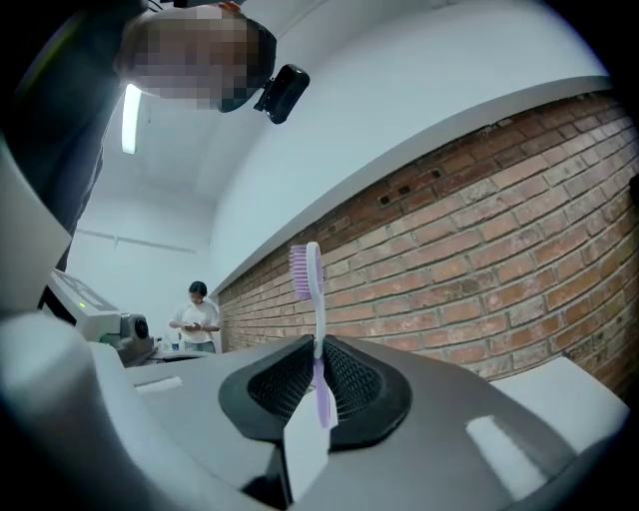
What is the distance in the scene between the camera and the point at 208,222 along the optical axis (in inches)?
84.40

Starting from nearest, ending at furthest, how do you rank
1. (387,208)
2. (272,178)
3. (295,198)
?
(387,208) < (295,198) < (272,178)

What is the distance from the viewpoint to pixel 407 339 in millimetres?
365

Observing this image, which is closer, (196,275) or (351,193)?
(351,193)

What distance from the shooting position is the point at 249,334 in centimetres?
102.2

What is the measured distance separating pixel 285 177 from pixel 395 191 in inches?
20.12

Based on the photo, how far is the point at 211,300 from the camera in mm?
1724

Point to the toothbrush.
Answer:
(319, 320)

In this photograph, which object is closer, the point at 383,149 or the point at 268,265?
the point at 383,149

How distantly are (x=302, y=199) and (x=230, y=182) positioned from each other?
5.788 ft

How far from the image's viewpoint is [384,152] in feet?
1.13

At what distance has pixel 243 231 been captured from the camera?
968 millimetres

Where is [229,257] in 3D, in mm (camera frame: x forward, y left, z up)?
(1128, 751, -3)

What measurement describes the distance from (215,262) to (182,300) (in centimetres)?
78.4

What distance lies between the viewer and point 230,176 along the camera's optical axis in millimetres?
1796

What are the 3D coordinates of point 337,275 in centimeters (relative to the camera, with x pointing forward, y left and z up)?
(56.8, -6.5, -7.0)

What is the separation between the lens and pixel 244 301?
1.14m

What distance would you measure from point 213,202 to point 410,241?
3061 mm
